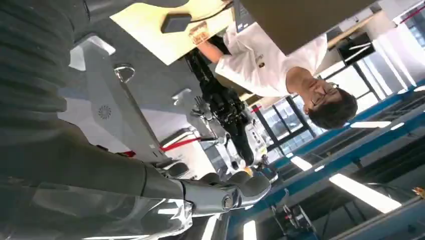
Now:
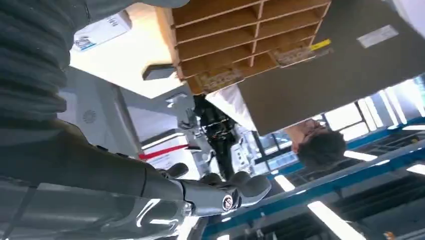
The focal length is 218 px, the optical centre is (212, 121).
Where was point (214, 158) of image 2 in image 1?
[230, 140]
